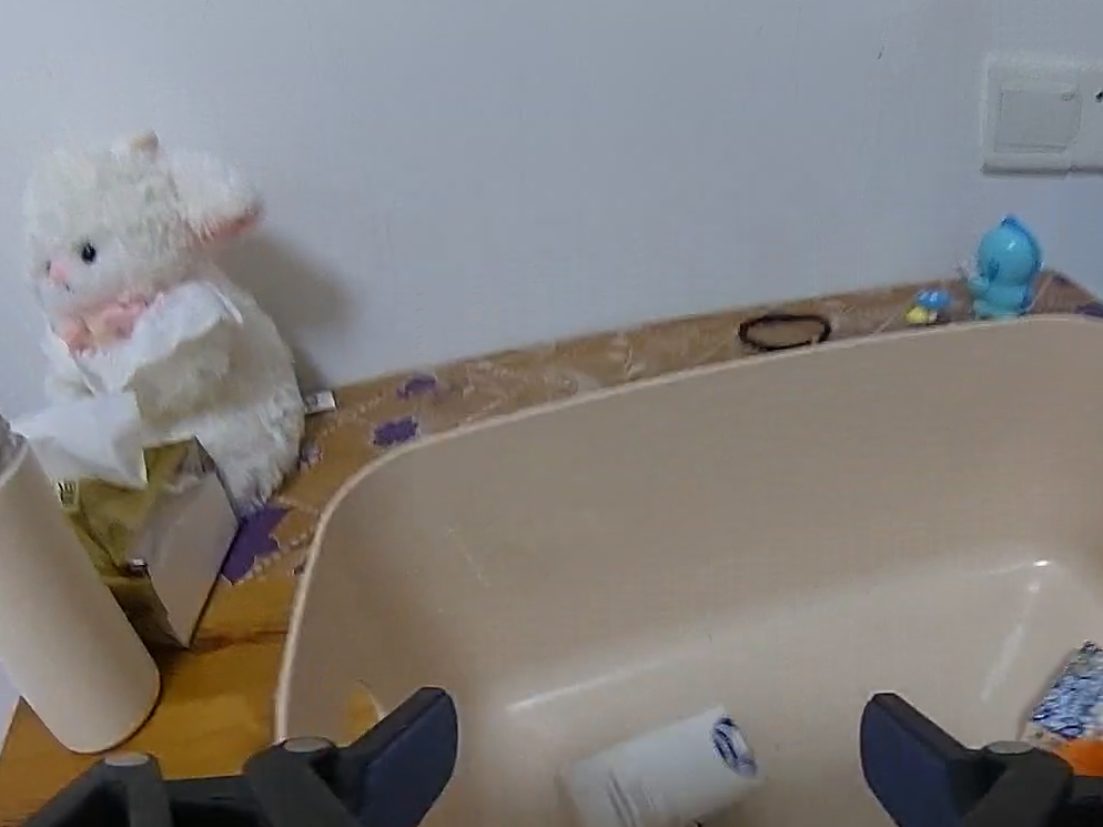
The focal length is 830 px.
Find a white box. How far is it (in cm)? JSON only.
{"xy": [664, 778], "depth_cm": 26.0}
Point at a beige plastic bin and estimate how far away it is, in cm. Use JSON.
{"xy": [772, 449], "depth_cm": 28.9}
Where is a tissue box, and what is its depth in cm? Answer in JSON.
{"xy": [162, 537], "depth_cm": 34.5}
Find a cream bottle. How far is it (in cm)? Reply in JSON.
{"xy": [23, 593], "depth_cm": 25.3}
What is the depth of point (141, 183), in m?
0.356
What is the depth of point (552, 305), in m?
0.557
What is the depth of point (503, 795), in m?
0.277
